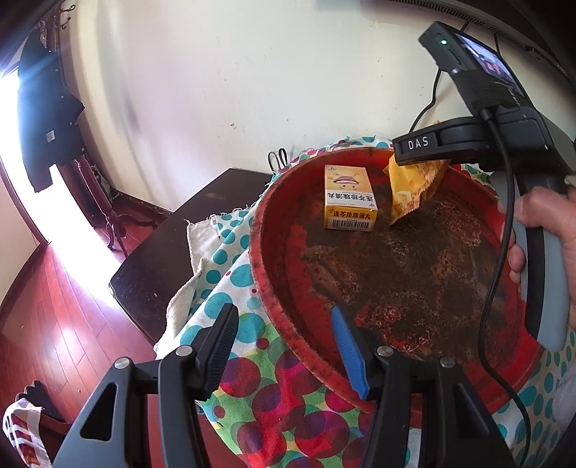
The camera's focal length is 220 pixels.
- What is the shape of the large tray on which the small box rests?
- Round
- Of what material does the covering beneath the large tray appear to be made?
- Patterned fabric or cloth
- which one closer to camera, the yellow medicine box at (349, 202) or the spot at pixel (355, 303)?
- the spot at pixel (355, 303)
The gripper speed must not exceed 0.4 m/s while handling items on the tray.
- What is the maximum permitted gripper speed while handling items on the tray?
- The maximum permitted gripper speed is 0.4 m/s.
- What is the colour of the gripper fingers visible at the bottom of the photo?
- Black
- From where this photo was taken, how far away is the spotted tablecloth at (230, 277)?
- 18.7 centimetres
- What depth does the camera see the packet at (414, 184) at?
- 17.2 centimetres
